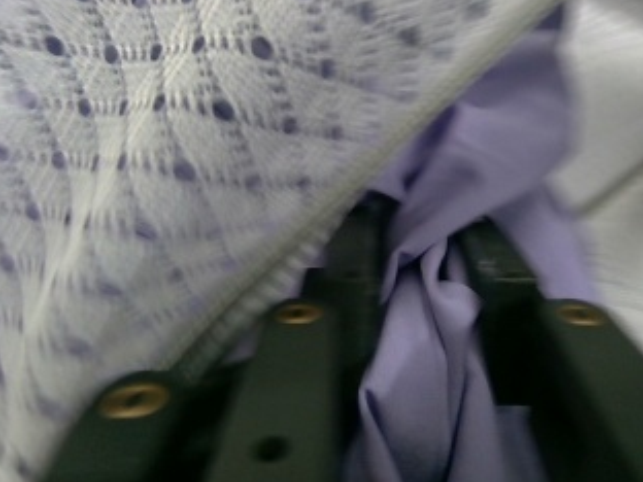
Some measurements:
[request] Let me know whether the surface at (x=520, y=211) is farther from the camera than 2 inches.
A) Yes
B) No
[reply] A
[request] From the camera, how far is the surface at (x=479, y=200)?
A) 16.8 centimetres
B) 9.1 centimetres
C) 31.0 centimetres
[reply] B
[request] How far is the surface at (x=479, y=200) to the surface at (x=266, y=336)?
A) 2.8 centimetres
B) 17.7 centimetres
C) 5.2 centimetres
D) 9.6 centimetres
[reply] C
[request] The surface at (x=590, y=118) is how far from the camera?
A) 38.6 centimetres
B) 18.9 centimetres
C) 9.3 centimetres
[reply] B
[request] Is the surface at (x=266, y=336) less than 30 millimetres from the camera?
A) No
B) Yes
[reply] A
